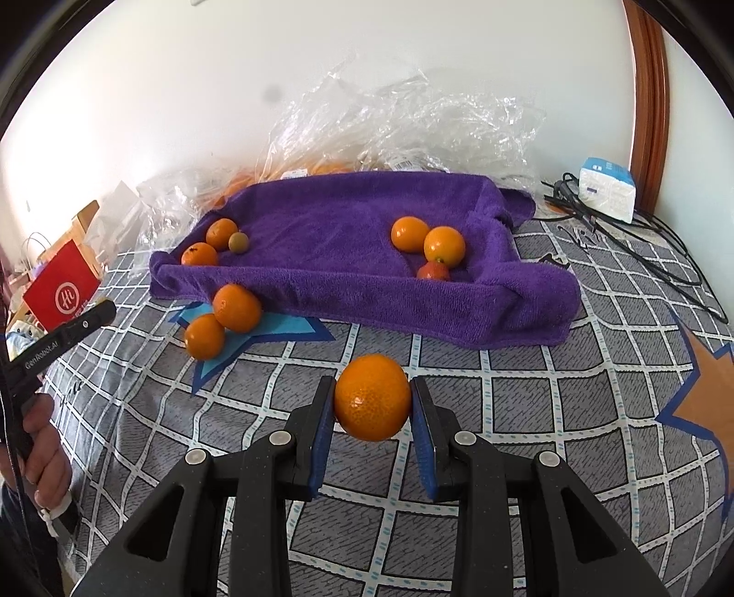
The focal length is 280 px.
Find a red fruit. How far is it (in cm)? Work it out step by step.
Pixel: (434, 270)
Edge pixels: (419, 269), (449, 272)
Size in the image = √((449 − 419)² + (272 − 269)²) = 30 px
Actual size ≈ 2.1 cm
Distance = focal length × actual size ÷ size in the image = 280 × 2.1 ÷ 30 = 19.6 cm
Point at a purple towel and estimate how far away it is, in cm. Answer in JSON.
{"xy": [322, 256], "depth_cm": 25.2}
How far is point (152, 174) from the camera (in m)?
0.497
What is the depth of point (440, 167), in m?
0.319
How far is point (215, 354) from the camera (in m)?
0.181
